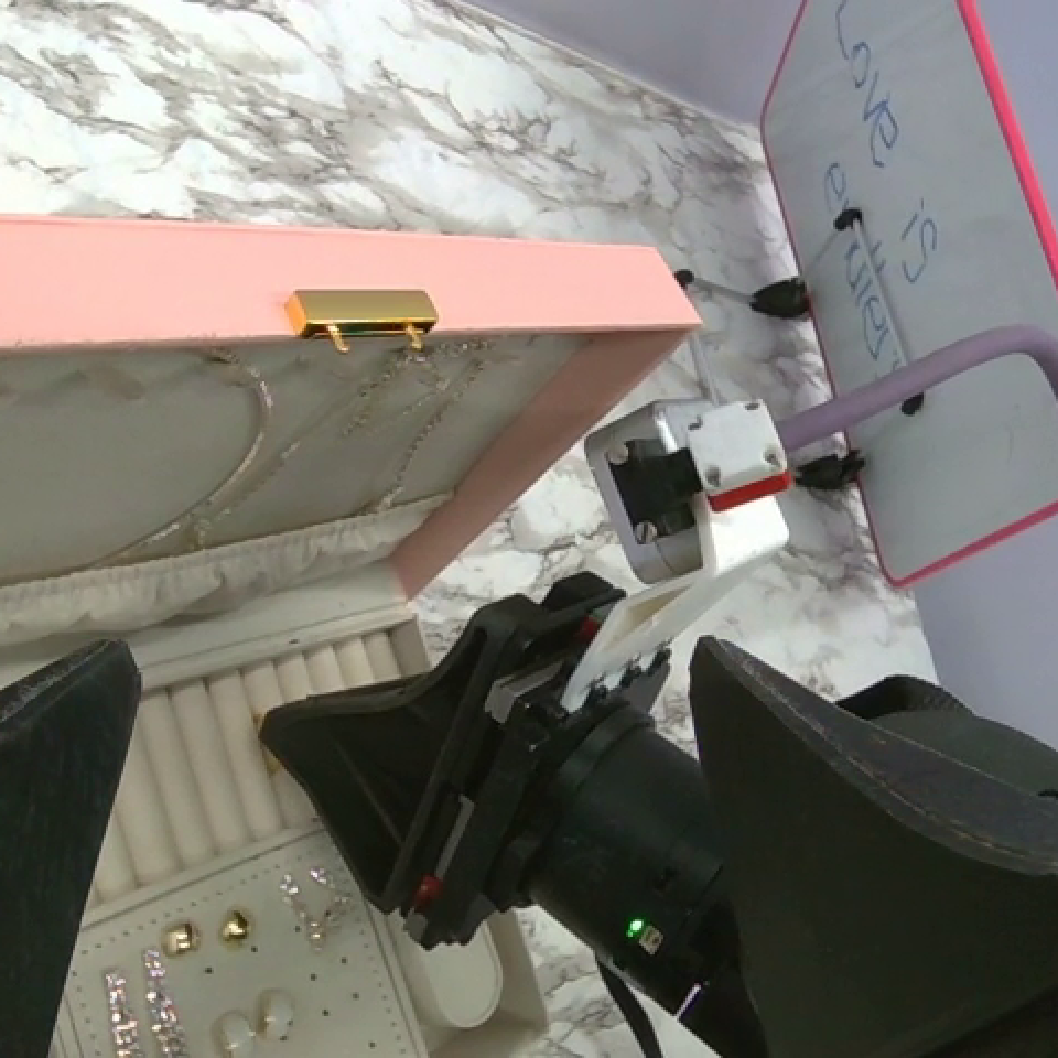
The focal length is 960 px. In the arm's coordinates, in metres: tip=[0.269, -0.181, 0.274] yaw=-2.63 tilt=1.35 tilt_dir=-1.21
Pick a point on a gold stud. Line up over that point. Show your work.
Gold stud: at (184, 937)
Going straight down, the gripper lands at: (12, 841)
Offset right in the picture ≈ 0.039 m
Offset up in the picture ≈ -0.033 m
Picture right, in the arm's axes = (cos(yaw), sin(yaw)) = (cos(-2.63), sin(-2.63)) = (-0.872, -0.490)
Picture up, in the arm's axes = (-sin(yaw), cos(yaw)) = (0.490, -0.872)
Move = offset right · picture right + offset up · picture up = 0.039 · (-0.872, -0.490) + (-0.033) · (0.490, -0.872) = (-0.050, 0.010) m
Goal = tip + move = (0.269, -0.181) + (-0.050, 0.010) = (0.219, -0.171) m
Distance to move = √((-0.050)² + 0.010²) = 0.051 m
Lined up to begin with (within 0.02 m)? 0.051 ≥ 0.02, so no
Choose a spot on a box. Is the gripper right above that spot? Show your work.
Box: at (16, 435)
Going straight down, the gripper lands at: (12, 841)
Offset right in the picture ≈ -0.053 m
Offset up in the picture ≈ 0.057 m
Picture right, in the arm's axes = (cos(yaw), sin(yaw)) = (cos(-2.63), sin(-2.63)) = (-0.872, -0.490)
Picture up, in the arm's axes = (-sin(yaw), cos(yaw)) = (0.490, -0.872)
Move = offset right · picture right + offset up · picture up = -0.053 · (-0.872, -0.490) + 0.057 · (0.490, -0.872) = (0.074, -0.024) m
Goal = tip + move = (0.269, -0.181) + (0.074, -0.024) = (0.343, -0.205) m
Distance to move = √(0.074² + (-0.024)²) = 0.078 m
Lined up (within 0.02 m)? 0.078 ≥ 0.02, so no
